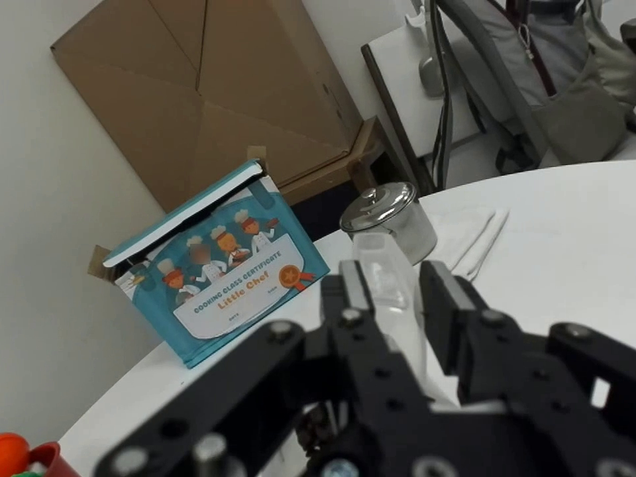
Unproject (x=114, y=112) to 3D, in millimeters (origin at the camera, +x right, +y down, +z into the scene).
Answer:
(-499, -309, 1179)

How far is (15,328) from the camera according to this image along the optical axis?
82.5 centimetres

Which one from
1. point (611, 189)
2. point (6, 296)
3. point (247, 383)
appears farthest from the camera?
point (6, 296)

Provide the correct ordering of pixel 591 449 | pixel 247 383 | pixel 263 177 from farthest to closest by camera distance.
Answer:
1. pixel 263 177
2. pixel 247 383
3. pixel 591 449

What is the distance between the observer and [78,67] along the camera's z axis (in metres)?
1.137

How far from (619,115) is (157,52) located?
36.72 inches

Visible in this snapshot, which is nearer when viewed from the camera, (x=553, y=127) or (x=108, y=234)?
(x=553, y=127)

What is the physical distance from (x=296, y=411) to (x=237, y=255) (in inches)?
20.33

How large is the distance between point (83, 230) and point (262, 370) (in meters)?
1.057

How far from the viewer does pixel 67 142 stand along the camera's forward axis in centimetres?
109.0

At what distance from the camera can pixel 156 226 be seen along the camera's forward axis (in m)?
0.584

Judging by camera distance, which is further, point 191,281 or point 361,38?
point 361,38

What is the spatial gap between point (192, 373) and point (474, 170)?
79.5 centimetres

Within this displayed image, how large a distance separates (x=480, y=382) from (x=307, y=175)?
1.058m

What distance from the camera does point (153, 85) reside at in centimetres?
112.7

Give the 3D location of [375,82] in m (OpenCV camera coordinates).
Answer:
(0.141, -0.386, 1.209)

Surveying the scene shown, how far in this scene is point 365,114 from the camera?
1.321 meters

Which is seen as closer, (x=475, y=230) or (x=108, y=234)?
(x=475, y=230)

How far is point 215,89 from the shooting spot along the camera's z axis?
1106 mm

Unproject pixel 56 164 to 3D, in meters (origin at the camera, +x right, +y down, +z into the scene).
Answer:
(-0.569, -0.161, 1.038)

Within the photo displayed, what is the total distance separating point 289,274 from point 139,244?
0.199 m

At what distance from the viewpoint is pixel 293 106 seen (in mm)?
1091

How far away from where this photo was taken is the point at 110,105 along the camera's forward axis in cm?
117.1
